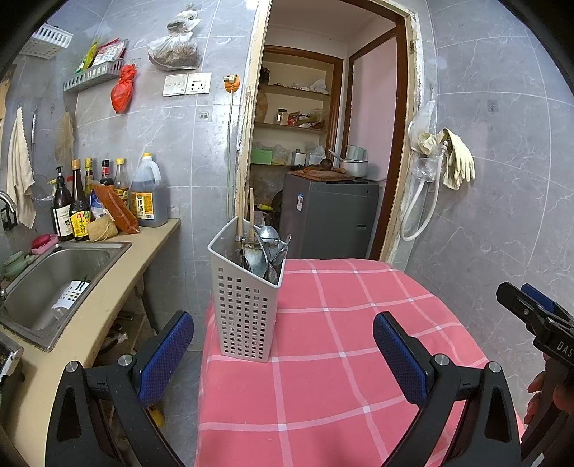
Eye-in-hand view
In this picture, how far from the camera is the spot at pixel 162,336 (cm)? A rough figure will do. The spot at pixel 162,336 sits about 8 centimeters away.
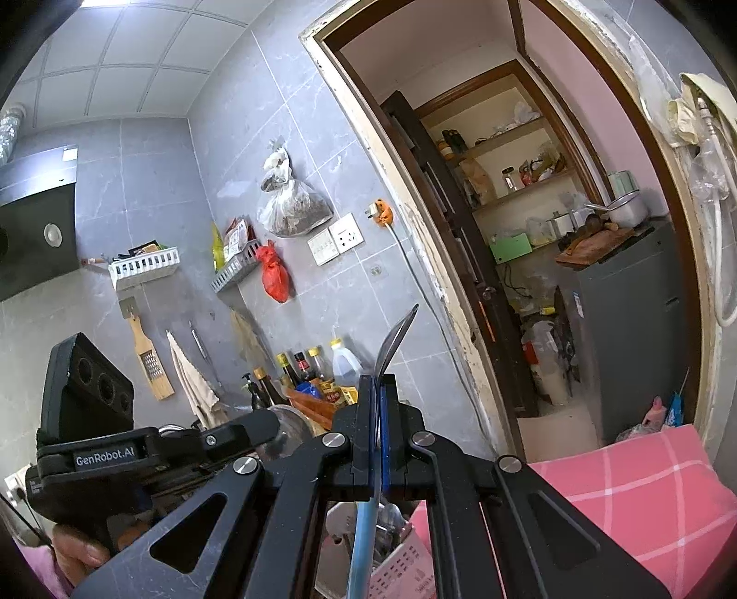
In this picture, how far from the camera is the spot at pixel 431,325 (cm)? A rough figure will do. The spot at pixel 431,325 sits about 70 centimeters away.
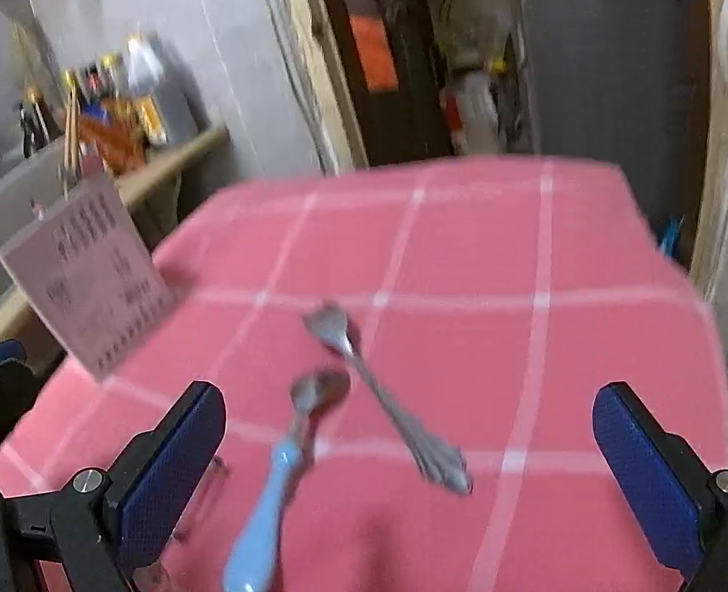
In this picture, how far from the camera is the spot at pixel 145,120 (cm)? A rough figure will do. The spot at pixel 145,120 sits about 76 centimeters away.
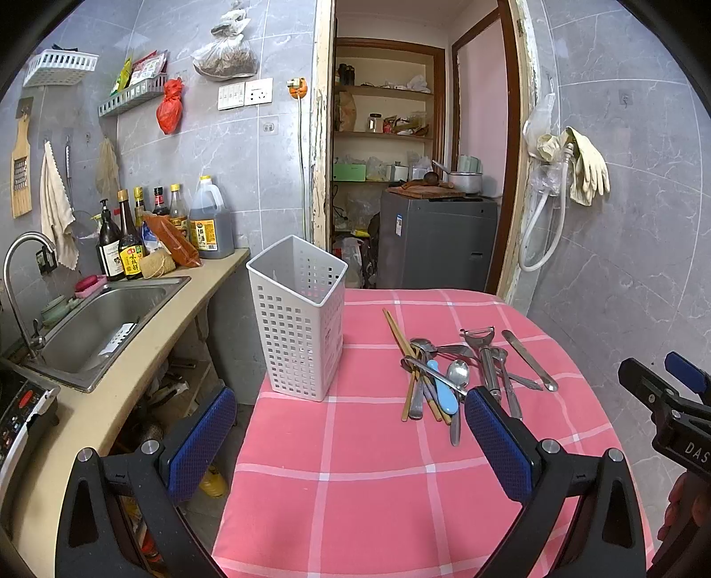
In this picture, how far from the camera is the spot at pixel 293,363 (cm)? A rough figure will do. The spot at pixel 293,363 sits about 29 centimeters away.
